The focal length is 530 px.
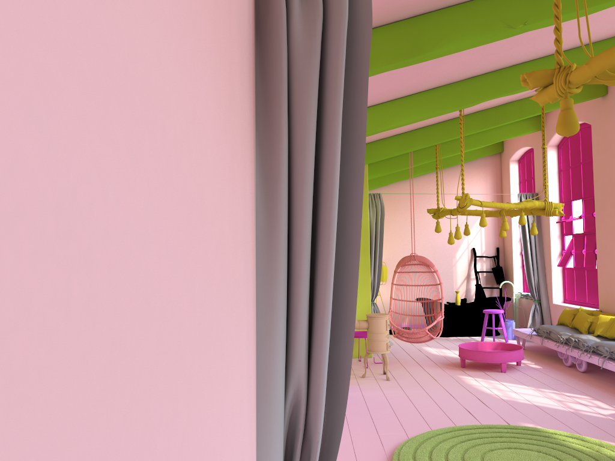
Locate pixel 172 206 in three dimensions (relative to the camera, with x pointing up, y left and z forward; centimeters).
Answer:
(4, 17, 65)

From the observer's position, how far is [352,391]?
633 cm

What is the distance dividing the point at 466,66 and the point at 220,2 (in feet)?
14.9

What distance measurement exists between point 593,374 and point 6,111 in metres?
7.95

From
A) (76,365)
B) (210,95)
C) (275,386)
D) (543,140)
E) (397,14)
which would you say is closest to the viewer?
(76,365)

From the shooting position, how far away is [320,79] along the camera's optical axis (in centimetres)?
180

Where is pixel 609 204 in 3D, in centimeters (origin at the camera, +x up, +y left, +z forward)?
(45, -432, 762)

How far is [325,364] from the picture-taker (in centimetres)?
168

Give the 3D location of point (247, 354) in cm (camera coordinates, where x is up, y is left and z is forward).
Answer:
(-31, 16, 140)

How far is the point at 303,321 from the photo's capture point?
66.6 inches

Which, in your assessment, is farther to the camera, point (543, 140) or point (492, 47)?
point (543, 140)

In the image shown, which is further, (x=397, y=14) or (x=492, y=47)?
(x=492, y=47)

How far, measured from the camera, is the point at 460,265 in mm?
11718

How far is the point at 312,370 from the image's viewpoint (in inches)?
66.8

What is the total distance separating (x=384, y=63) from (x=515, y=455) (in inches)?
120

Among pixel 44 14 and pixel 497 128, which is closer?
pixel 44 14

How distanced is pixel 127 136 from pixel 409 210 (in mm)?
11546

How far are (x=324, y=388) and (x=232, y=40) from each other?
1.05 meters

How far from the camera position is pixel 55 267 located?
348 millimetres

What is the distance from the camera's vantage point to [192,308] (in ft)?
2.48

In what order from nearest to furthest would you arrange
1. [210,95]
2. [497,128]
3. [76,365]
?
[76,365]
[210,95]
[497,128]

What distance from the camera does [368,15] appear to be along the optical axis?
5.86 feet

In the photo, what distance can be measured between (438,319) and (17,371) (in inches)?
303
